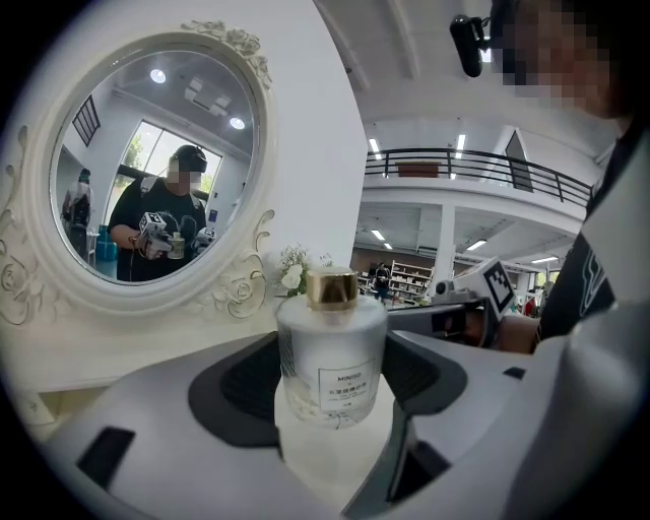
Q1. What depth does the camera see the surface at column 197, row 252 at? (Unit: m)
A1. Its depth is about 0.274 m.

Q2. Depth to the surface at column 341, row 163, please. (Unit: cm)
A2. Around 74.6 cm.

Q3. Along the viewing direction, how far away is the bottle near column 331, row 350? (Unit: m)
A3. Roughly 0.060 m.

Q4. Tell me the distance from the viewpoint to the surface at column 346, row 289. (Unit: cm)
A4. About 7.2 cm from the camera.

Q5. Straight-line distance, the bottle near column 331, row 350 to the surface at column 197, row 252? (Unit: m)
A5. The distance is about 0.358 m.

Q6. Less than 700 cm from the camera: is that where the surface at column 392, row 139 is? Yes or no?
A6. yes

